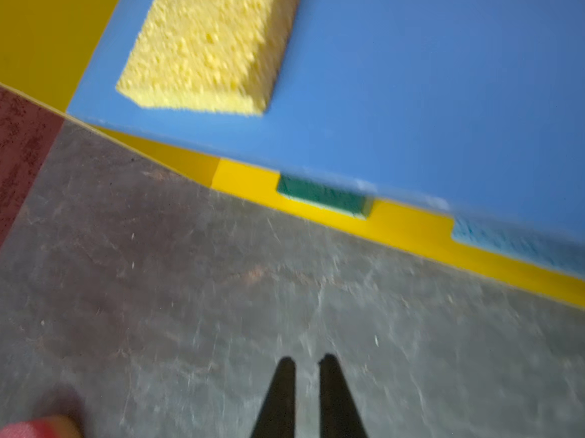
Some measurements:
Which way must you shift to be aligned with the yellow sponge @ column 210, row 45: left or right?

left

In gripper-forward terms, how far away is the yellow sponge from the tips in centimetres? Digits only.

8.3

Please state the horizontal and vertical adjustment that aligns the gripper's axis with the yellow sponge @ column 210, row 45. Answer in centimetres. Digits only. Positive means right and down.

(-3.5, -7.3)

